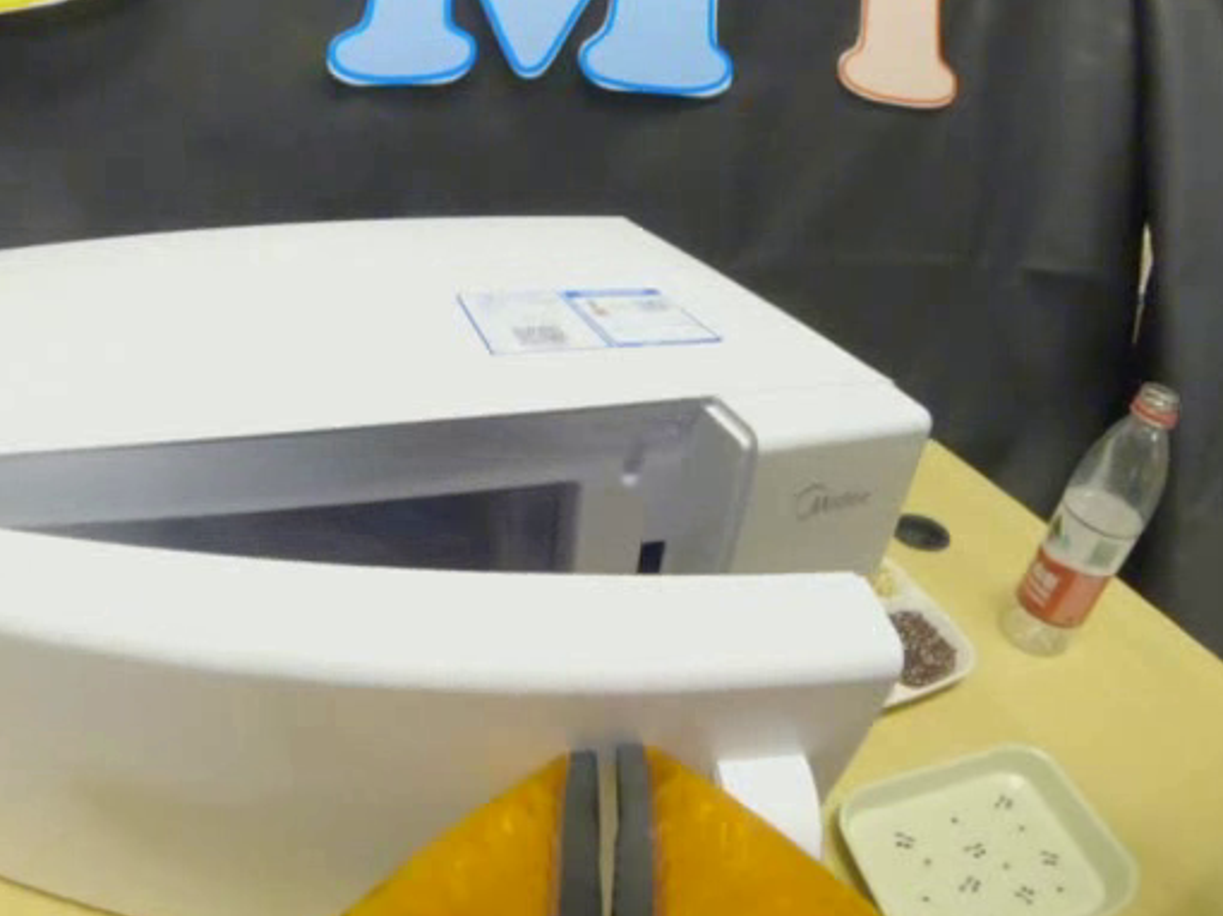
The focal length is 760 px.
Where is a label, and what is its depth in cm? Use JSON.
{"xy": [576, 320], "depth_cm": 29.4}
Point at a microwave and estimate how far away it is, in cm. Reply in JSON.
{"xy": [173, 583], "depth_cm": 12.3}
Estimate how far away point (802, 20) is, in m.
0.625
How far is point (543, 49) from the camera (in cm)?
55.2
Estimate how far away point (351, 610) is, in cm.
12.7
